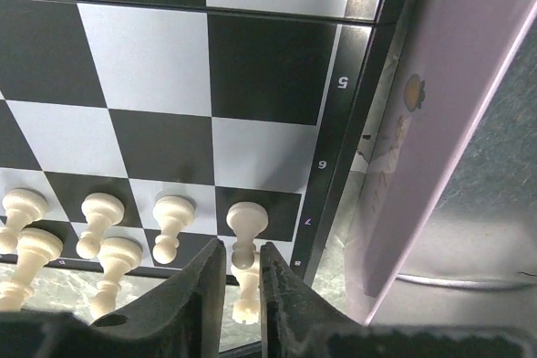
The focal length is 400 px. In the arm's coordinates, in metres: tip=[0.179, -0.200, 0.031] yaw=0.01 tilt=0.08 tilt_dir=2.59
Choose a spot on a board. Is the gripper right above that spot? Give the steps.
Board: pixel (70, 95)
Spot straight below the gripper: (242, 244)
Error right in the picture ≈ -0.050 m
Error up in the picture ≈ 0.057 m
Picture right, in the arm's axes = (cos(yaw), sin(yaw)) = (cos(0.01), sin(0.01)) = (1.000, 0.010)
Picture up, in the arm's axes = (-sin(yaw), cos(yaw)) = (-0.010, 1.000)
Move = error right * picture right + error up * picture up = -0.050 * (1.000, 0.010) + 0.057 * (-0.010, 1.000) = (-0.051, 0.057) m
Goal = tip + move = (0.179, -0.200) + (-0.051, 0.057) = (0.128, -0.143) m
Length of the move = sqrt((-0.051)^2 + 0.057^2) = 0.076 m
Lined up (within 0.02 m)? 0.076 >= 0.02, so no
